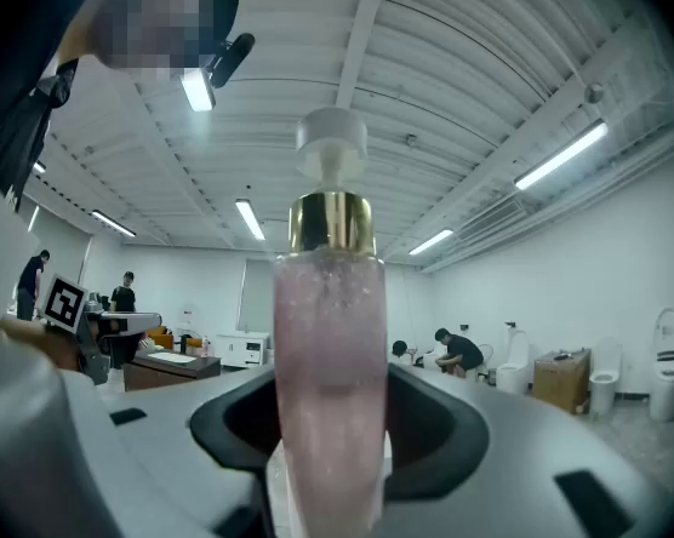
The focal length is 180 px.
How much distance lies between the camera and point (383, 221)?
3.17m

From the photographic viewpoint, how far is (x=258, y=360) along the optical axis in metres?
3.13

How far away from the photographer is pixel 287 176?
2172mm

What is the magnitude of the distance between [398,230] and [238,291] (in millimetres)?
3727

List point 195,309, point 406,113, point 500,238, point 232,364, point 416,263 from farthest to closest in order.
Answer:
point 416,263, point 195,309, point 232,364, point 500,238, point 406,113

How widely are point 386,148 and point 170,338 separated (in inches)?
177.12

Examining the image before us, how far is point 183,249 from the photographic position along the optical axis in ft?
12.70

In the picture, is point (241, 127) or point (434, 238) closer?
point (241, 127)

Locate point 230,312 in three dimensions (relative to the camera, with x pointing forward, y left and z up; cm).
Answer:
(373.4, 240.0, -96.0)

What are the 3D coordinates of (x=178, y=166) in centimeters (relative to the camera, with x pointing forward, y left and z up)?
(173.8, 200.6, 133.1)

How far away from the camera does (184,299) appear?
3536 millimetres

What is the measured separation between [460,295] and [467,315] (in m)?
0.52

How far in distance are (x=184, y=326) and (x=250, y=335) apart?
5.576 feet

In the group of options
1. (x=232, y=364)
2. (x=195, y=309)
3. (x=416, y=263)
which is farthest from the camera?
(x=416, y=263)

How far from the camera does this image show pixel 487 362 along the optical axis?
2.75 meters

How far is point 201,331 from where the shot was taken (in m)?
3.43

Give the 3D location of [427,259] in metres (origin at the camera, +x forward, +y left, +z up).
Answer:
(4.596, -2.398, 0.254)

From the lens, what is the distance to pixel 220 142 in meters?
1.57

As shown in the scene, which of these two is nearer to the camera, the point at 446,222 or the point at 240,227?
the point at 446,222

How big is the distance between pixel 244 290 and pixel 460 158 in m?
4.60

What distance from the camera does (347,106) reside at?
3.733 feet

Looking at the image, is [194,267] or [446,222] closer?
[446,222]

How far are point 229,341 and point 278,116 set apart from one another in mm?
3647
